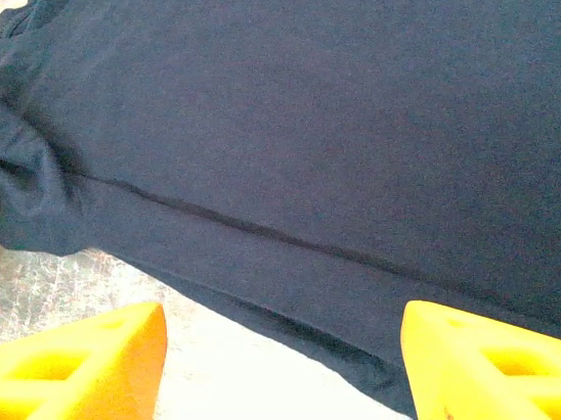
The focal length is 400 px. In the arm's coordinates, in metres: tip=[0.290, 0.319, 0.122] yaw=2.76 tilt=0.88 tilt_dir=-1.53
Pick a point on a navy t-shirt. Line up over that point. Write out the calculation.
Navy t-shirt: at (308, 83)
Where the gripper would land: (381, 313)
Offset right in the image ≈ -0.032 m
Offset up in the image ≈ 0.124 m
Image right, in the arm's axes = (cos(yaw), sin(yaw)) = (cos(2.76), sin(2.76)) = (-0.928, 0.372)
Image up, in the arm's axes = (-sin(yaw), cos(yaw)) = (-0.372, -0.928)
Move = offset right × image right + offset up × image up = -0.032 × (-0.928, 0.372) + 0.124 × (-0.372, -0.928) = (-0.016, -0.127) m
Target = tip + move = (0.290, 0.319) + (-0.016, -0.127) = (0.274, 0.192) m
Length of the move = √((-0.016)² + (-0.127)²) = 0.128 m
Lined up before moving (within 0.02 m)? 0.128 ≥ 0.02, so no
